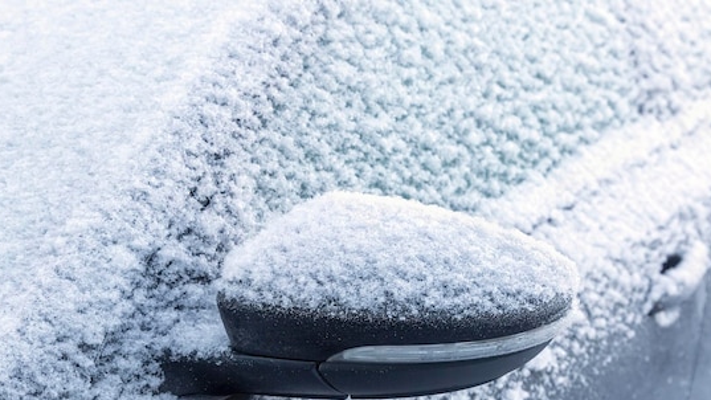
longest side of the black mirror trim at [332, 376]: 23.3 cm
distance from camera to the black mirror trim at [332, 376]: 75.8 cm
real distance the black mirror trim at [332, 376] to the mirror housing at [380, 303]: 5.9 cm
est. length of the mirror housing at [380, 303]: 24.7 cm
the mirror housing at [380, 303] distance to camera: 73.2 cm
